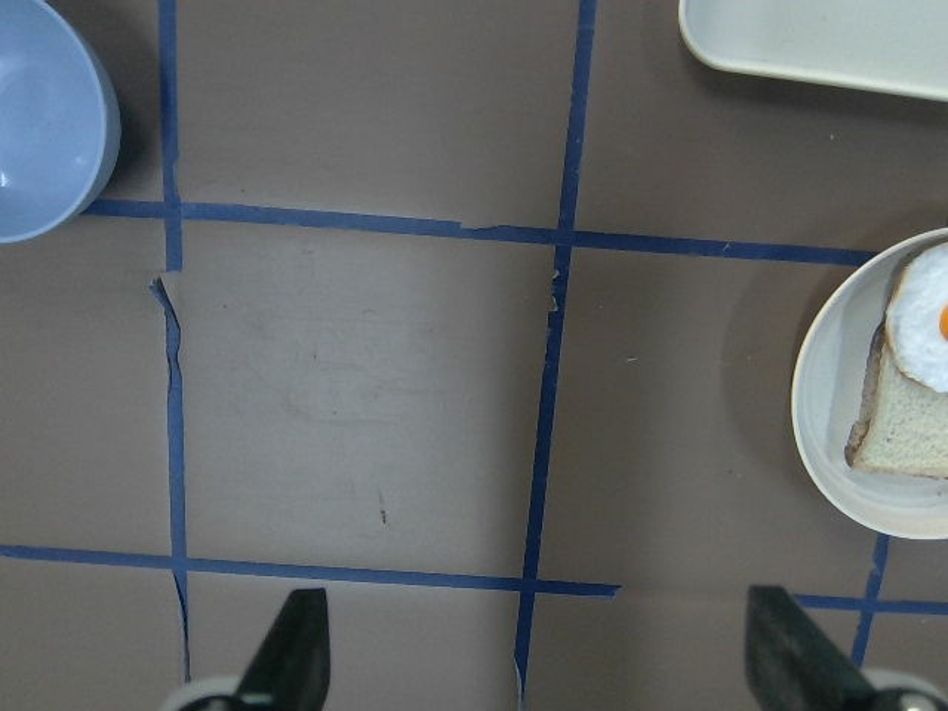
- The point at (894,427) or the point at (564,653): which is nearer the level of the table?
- The point at (564,653)
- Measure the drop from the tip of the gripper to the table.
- 0.287 m
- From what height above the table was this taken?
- 0.431 m
